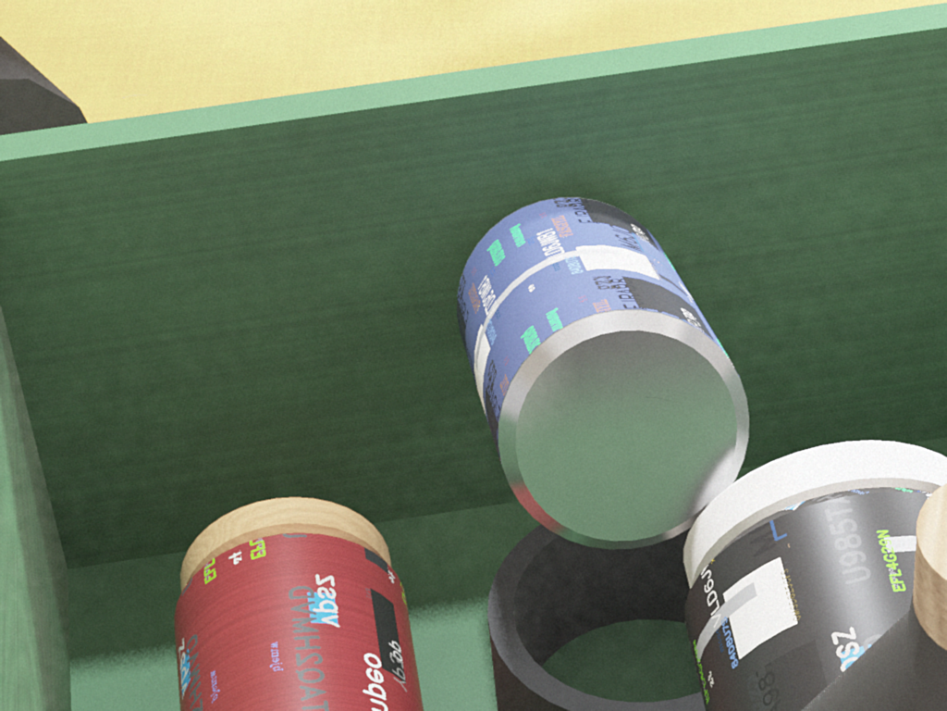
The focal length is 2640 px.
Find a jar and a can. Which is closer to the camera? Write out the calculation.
Jar: at (293, 615), depth ≈ 75.0 cm
Can: at (598, 375), depth ≈ 67.6 cm
Depths: 67.6 < 75.0
Answer: can
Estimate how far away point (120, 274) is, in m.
0.792
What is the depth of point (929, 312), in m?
0.847
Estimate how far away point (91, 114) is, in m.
1.065
